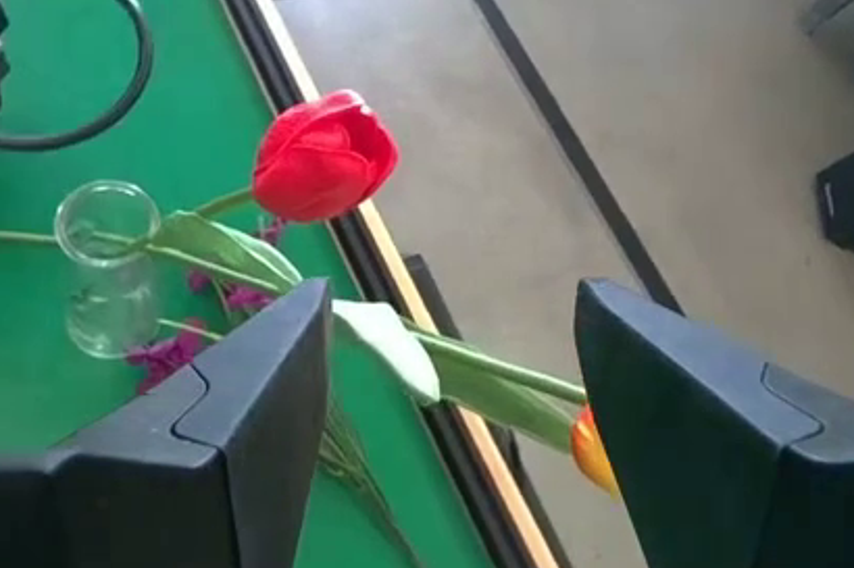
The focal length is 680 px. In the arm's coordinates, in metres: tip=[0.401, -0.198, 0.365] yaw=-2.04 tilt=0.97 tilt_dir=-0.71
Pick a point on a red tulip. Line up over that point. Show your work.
Red tulip: at (328, 159)
Going straight down, the gripper lands at: (220, 543)
Offset right in the image ≈ -0.016 m (as if seen from straight overhead; perspective puts the point's pixel right of the landing spot)
Offset up in the image ≈ 0.060 m
Image right, in the arm's axes = (cos(yaw), sin(yaw)) = (cos(-2.04), sin(-2.04)) = (-0.452, -0.892)
Image up, in the arm's axes = (-sin(yaw), cos(yaw)) = (0.892, -0.452)
Move = offset right * image right + offset up * image up = -0.016 * (-0.452, -0.892) + 0.060 * (0.892, -0.452) = (0.061, -0.013) m
New position = tip + move = (0.401, -0.198) + (0.061, -0.013) = (0.462, -0.211) m
Distance to move = sqrt(0.061^2 + (-0.013)^2) = 0.062 m
Lined up before the move (within 0.02 m)? 0.062 >= 0.02, so no
